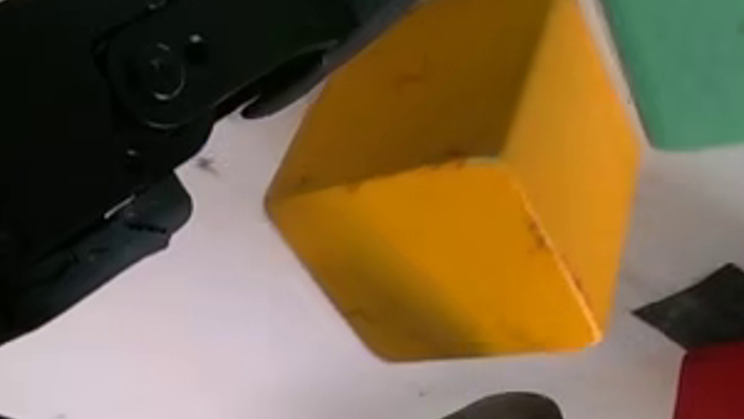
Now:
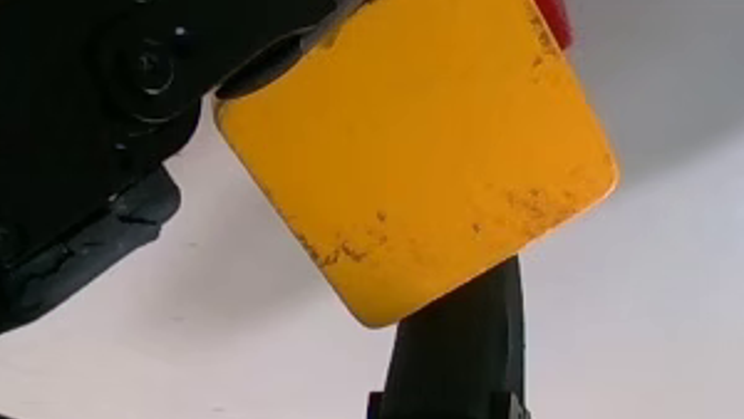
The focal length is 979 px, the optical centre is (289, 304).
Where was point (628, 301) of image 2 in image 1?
out of view
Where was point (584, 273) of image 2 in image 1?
out of view
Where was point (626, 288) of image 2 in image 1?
out of view
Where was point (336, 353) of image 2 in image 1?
out of view
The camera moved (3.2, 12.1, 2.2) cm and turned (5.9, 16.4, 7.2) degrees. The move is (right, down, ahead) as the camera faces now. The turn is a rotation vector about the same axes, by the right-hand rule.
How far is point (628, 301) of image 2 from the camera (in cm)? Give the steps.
Same point in image 1: out of view, so can't triangulate
Depth ≈ 31.4 cm
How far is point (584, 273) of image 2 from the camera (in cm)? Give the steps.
Same point in image 1: out of view, so can't triangulate
Depth ≈ 30.7 cm
